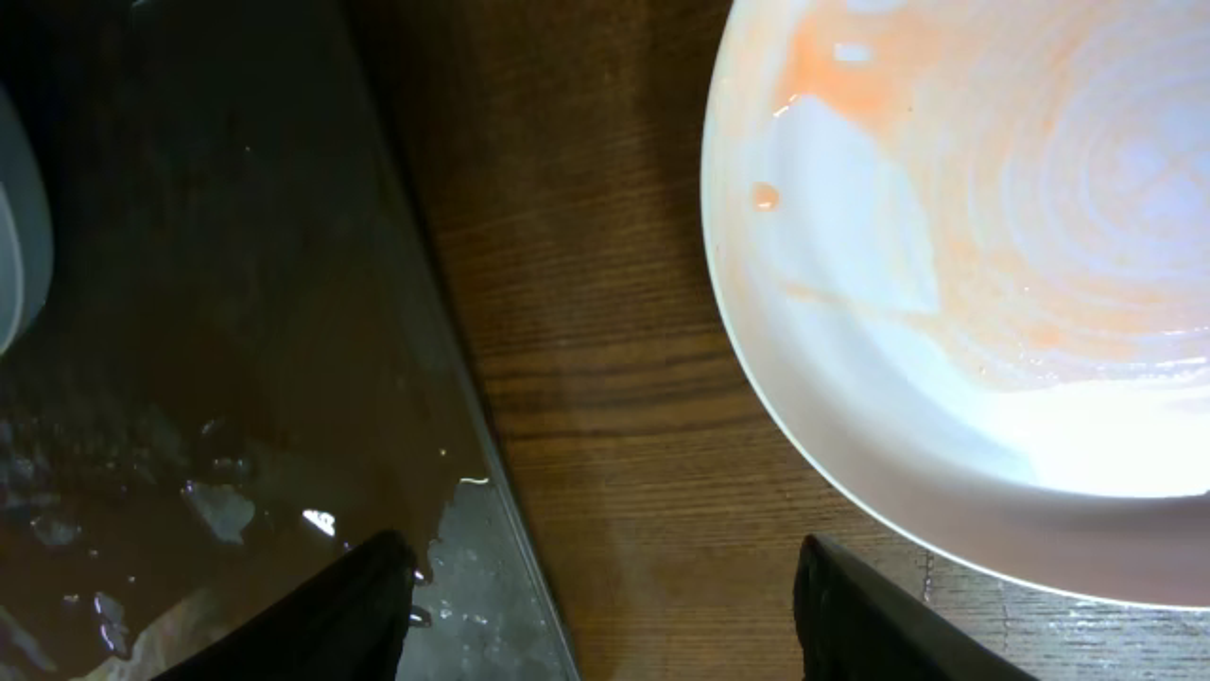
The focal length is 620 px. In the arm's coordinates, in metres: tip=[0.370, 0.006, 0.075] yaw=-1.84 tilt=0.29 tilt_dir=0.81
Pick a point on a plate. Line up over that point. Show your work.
Plate: pixel (955, 148)
Where the gripper would land: (676, 380)
Offset right in the picture ≈ 0.059 m
Offset up in the picture ≈ 0.063 m
Picture right, in the arm's axes = (cos(yaw), sin(yaw)) = (cos(-1.84), sin(-1.84)) = (-0.266, -0.964)
Picture up, in the arm's axes = (-sin(yaw), cos(yaw)) = (0.964, -0.266)
Move = offset right × picture right + offset up × picture up = 0.059 × (-0.266, -0.964) + 0.063 × (0.964, -0.266) = (0.045, -0.074) m
Target = tip + move = (0.370, 0.006) + (0.045, -0.074) = (0.415, -0.068) m
Distance to move = √(0.045² + (-0.074)²) = 0.087 m
Lined up before the move (within 0.02 m)? 0.087 ≥ 0.02, so no
